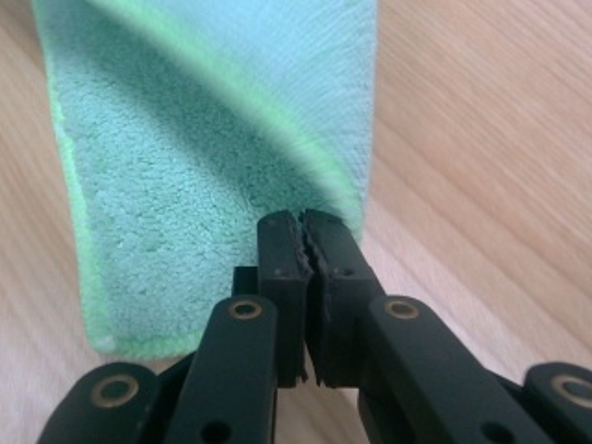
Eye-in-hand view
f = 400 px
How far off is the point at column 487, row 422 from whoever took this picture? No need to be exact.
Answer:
about 0.05m
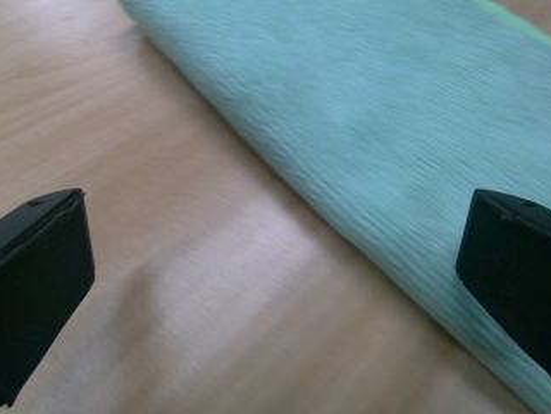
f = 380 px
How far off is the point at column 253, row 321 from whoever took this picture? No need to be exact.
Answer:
about 0.11m
